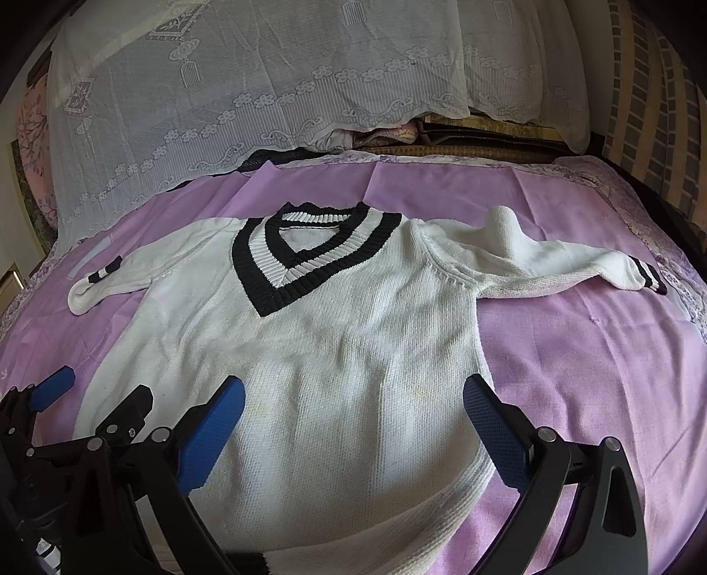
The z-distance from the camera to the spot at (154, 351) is 19.3 cm.
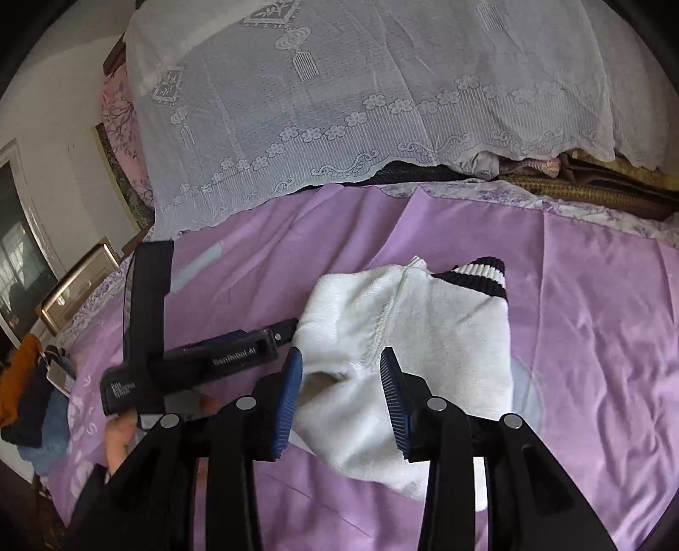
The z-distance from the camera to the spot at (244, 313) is 34.5 cm.
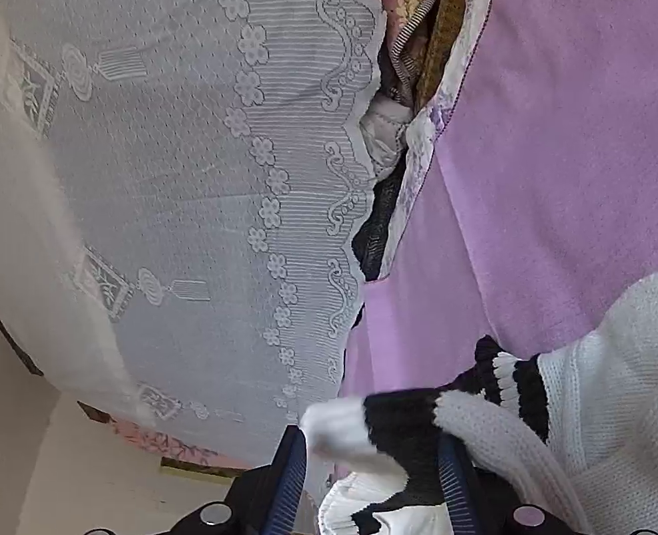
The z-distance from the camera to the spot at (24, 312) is 94.7 cm.
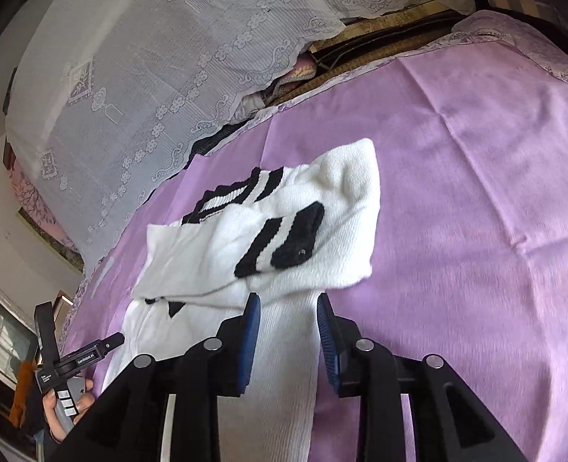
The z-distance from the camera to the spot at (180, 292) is 21.9 cm.
